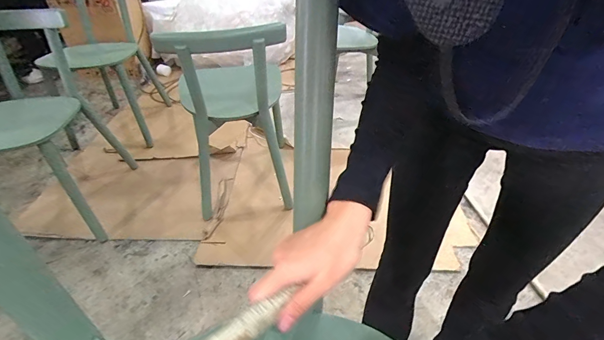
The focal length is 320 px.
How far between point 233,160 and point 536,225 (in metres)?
1.409

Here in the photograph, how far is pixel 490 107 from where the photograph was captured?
0.410m

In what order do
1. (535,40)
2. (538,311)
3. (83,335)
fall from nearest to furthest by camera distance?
(538,311) → (83,335) → (535,40)

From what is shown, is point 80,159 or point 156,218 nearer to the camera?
point 156,218

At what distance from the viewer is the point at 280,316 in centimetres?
28.0

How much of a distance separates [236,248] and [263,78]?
2.235 feet

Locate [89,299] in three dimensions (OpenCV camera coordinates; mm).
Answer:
(-780, 477, 1178)

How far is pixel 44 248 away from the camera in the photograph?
141.6cm

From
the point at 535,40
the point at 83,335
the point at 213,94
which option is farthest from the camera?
the point at 213,94

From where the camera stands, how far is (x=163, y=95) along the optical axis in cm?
226.5

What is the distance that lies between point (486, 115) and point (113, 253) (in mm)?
1452

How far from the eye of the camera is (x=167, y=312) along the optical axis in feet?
3.660

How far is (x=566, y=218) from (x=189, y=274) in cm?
116.1

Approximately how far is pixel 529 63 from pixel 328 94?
24.7 centimetres

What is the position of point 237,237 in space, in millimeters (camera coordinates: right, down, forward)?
(-268, 283, 1337)

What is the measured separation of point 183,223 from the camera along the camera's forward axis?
1428 millimetres

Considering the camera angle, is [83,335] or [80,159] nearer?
[83,335]

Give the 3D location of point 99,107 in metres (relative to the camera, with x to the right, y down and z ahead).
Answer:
(-1.533, -0.473, 2.427)

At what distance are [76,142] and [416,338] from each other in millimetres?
2383

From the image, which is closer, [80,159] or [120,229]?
[120,229]

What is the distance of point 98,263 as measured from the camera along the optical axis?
131.0 cm

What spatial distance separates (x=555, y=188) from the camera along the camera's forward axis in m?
0.495

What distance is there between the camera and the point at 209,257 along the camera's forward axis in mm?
1281
